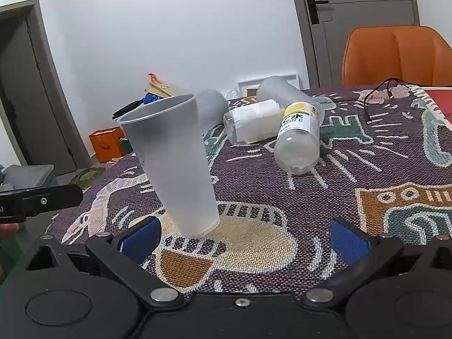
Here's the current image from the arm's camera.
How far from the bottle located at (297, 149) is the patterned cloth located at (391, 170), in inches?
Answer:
~5.1 in
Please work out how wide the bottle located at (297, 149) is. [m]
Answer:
~0.056 m
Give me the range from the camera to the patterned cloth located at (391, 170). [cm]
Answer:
~30.4 cm
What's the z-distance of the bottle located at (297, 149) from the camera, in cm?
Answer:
~33.5 cm
